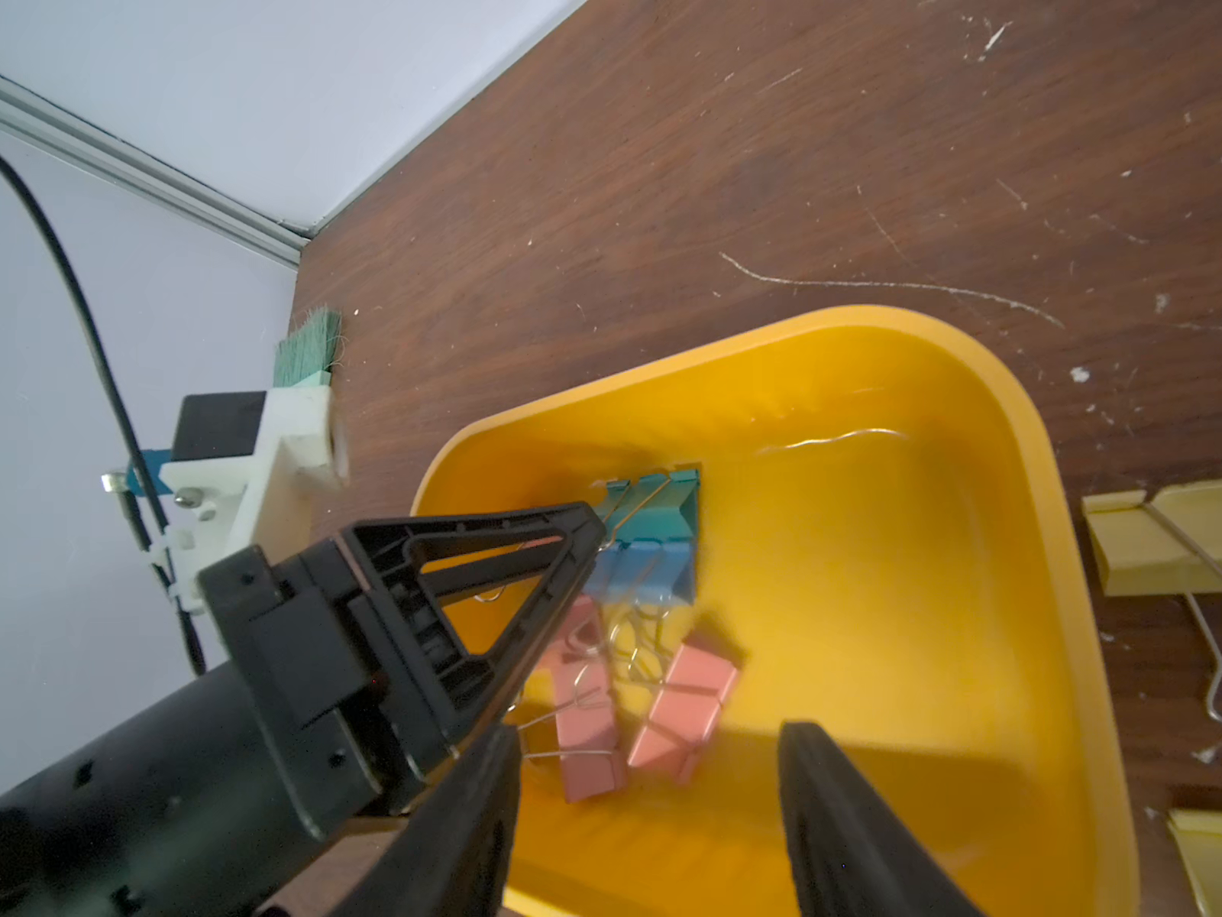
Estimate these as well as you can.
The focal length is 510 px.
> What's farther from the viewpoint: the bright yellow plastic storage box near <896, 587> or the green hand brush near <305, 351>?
I'd go with the green hand brush.
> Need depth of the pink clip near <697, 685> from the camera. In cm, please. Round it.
It's roughly 20 centimetres from the lens.
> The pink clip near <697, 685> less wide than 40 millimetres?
Yes
